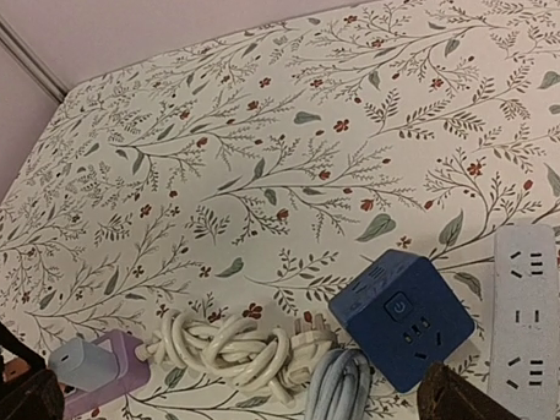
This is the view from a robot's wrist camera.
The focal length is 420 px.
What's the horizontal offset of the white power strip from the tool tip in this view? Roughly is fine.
7 inches to the right

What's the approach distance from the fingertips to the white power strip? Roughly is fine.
3 inches

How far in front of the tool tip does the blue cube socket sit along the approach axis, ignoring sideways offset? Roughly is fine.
4 inches

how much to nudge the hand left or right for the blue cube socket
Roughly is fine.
3 inches to the right

